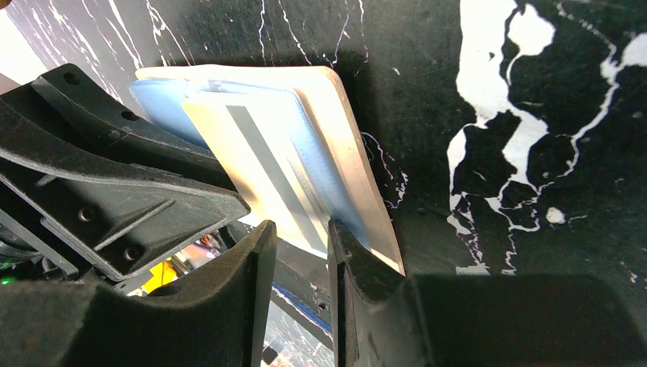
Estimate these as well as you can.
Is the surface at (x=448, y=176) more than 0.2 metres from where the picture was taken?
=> No.
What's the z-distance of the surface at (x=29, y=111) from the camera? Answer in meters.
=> 0.159 metres.
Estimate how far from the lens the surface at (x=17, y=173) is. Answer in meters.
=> 0.148 metres.
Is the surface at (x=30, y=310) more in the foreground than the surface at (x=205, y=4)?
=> Yes.
